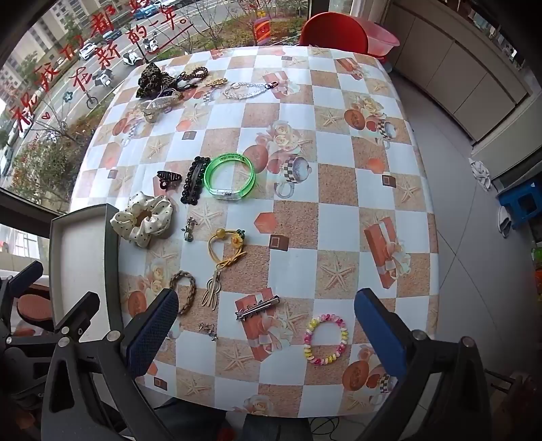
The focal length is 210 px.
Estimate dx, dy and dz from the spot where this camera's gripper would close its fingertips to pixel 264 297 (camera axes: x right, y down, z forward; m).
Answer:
(-0.003, 0.051, 0.141)

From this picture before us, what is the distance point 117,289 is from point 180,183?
8.23 inches

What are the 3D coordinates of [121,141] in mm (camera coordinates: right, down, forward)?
(-314, -197, 343)

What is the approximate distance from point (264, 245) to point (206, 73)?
1.376 ft

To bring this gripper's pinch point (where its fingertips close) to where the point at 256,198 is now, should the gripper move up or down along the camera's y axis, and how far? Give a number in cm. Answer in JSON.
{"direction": "up", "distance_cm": 8.4}

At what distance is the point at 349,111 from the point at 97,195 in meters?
0.527

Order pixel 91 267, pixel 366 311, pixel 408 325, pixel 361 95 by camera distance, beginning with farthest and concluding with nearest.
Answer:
pixel 361 95 → pixel 91 267 → pixel 408 325 → pixel 366 311

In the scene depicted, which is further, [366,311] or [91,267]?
[91,267]

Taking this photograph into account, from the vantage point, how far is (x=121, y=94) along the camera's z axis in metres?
0.385

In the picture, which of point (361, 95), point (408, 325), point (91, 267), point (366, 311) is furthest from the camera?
point (361, 95)

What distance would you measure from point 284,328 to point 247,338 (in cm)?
5.2

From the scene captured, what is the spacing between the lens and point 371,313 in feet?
0.281

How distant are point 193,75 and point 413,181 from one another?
0.511 metres

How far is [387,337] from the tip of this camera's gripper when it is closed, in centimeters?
7.9

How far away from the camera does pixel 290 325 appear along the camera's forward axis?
0.850ft

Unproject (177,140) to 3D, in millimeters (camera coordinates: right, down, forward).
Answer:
(-161, -166, 332)

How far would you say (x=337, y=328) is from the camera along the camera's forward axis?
0.830 ft

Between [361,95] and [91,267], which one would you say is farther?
[361,95]

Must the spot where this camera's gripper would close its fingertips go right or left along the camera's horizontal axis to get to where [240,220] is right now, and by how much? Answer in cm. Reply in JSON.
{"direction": "left", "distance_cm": 3.7}

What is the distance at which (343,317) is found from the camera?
0.257m

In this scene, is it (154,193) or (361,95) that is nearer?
(154,193)

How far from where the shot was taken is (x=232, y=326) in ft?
0.862

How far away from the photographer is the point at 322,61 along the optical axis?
367 mm

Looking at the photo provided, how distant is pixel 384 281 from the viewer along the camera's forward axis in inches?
10.24

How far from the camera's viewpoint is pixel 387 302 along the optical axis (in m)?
0.253

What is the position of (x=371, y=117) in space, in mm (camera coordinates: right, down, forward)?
(205, -219, 320)

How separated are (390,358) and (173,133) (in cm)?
42.9
